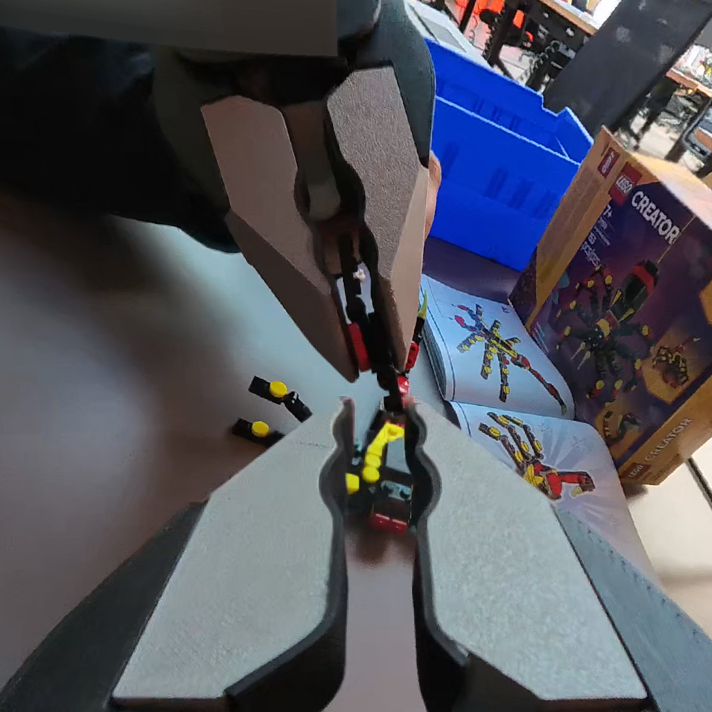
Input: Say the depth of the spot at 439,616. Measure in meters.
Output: Maybe 0.068 m.
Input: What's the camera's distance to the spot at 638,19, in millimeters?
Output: Around 1550 mm.
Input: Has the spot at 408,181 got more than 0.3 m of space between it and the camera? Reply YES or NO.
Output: NO
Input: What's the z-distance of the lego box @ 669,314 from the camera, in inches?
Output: About 11.6 in.
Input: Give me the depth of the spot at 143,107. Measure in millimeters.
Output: The camera is 296 mm from the spot at 143,107.
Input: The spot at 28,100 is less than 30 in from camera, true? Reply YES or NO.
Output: YES
